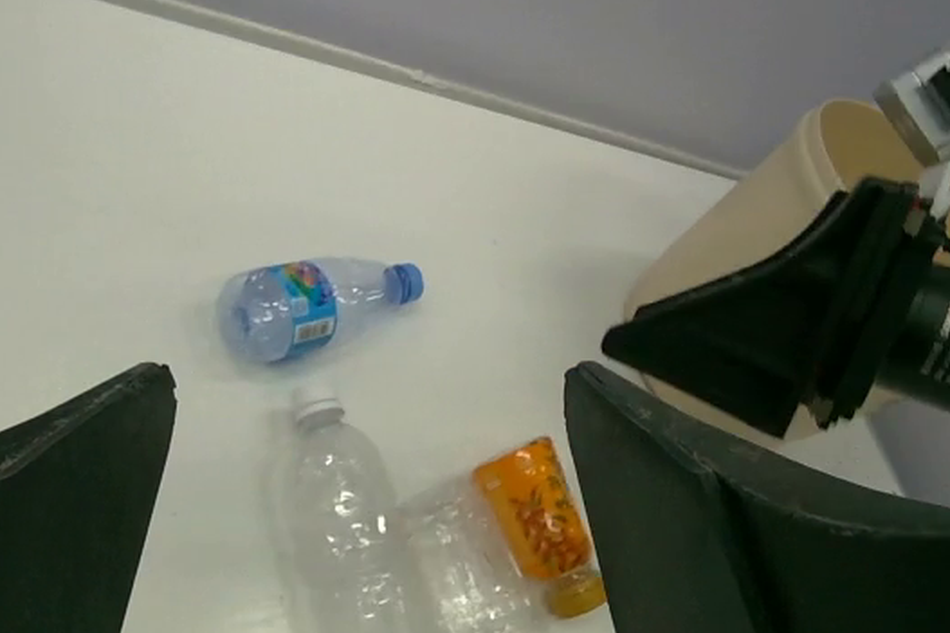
Which side should I shove the bin located at [754, 242] from, left or right, so it slides out of the frame across the closer side edge? -> Left
When adding a border on one side to centre the blue-labelled bottle located at [312, 305], which side gets the border, right or left? -> Left
